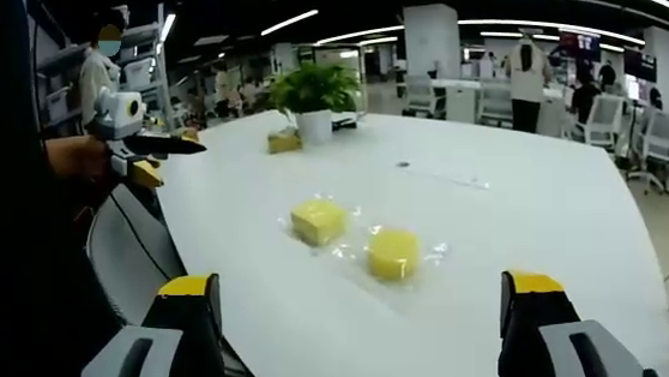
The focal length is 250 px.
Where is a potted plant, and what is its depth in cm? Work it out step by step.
Location: (311, 91)
Edge pixels: (295, 114), (352, 70)
Size in pixels = sqrt((352 - 295)^2 + (114 - 70)^2) = 72 px
Actual size ≈ 28.4 cm
Distance = focal length * actual size / size in pixels = 250 * 28.4 / 72 = 98.6 cm
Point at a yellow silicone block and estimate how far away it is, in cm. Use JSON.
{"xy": [318, 220], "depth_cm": 41.8}
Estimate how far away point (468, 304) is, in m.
0.27
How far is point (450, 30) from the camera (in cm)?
511.4
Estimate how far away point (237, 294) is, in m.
0.31
